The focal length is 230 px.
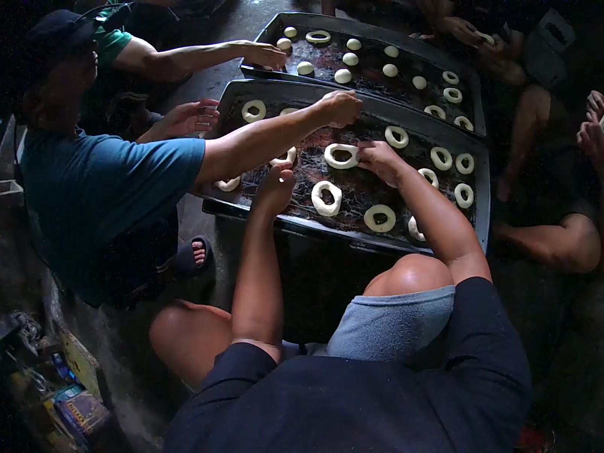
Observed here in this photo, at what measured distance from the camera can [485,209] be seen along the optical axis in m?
0.508

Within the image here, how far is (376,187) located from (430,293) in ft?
1.192

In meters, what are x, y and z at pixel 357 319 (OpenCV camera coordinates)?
(0.089, 0.154, 0.353)

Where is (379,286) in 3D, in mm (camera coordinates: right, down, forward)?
(115, 92, 327)

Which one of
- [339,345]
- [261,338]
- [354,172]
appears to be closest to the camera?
[261,338]

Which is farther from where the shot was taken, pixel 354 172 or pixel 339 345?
pixel 354 172

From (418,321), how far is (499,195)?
2.150 ft

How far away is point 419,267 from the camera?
0.937 feet

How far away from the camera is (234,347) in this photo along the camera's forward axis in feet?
1.123

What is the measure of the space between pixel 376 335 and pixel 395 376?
77 mm

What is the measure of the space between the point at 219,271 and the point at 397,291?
1.876ft

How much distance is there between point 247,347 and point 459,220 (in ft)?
1.386

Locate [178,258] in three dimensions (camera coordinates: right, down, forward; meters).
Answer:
(-0.384, 0.097, 0.639)

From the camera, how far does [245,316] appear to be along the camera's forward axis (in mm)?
356

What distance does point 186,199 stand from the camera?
2.379ft

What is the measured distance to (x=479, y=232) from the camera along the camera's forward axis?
52.0 cm

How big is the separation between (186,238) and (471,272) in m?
0.788

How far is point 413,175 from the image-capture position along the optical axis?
1.345ft

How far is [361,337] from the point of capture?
1.119 ft

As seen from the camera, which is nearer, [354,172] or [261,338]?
[261,338]

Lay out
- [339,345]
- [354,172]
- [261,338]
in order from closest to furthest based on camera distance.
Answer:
[261,338] → [339,345] → [354,172]

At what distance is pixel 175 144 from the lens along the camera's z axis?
287 millimetres

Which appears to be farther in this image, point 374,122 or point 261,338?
point 374,122
